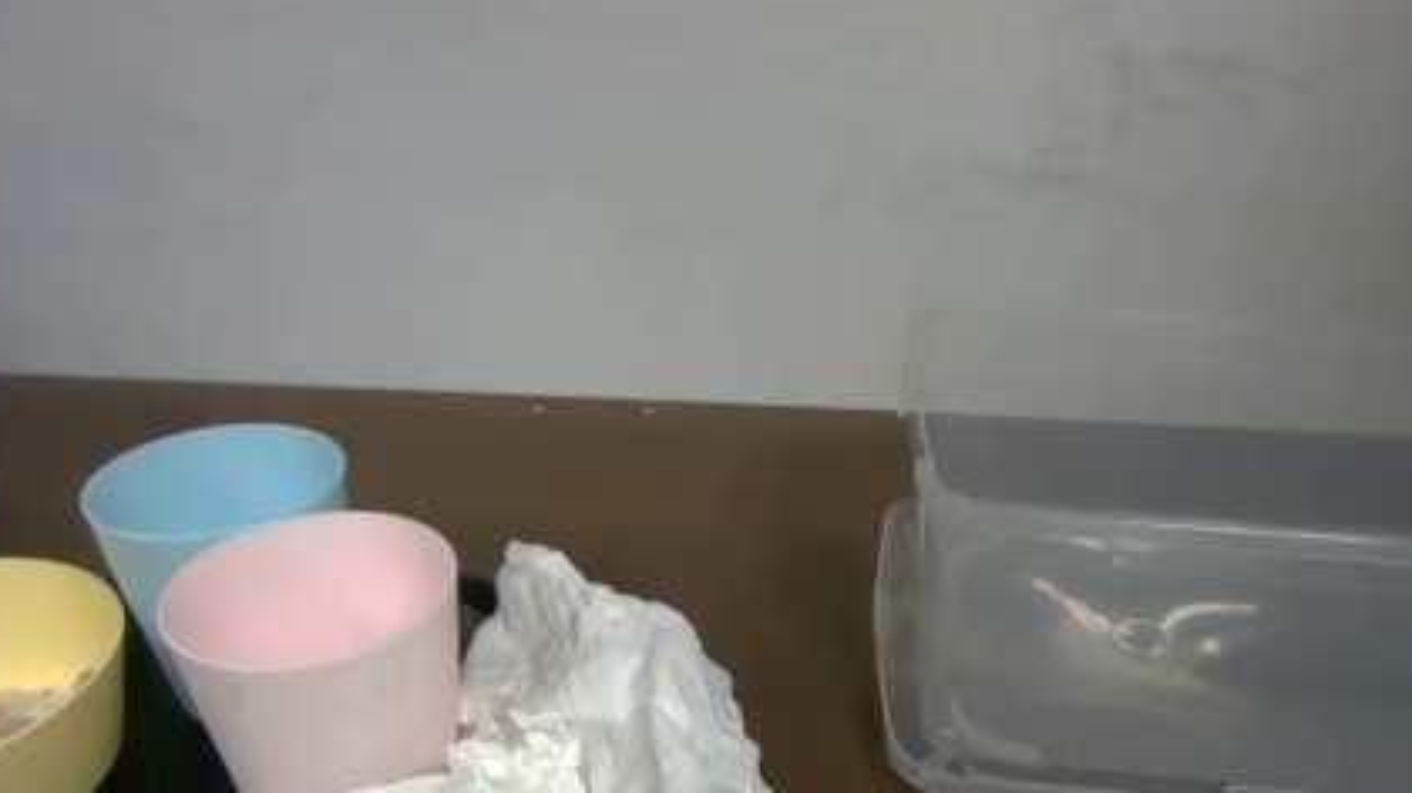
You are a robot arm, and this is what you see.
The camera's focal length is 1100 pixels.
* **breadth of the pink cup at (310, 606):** 7cm.
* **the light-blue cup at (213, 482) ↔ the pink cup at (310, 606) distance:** 8cm.
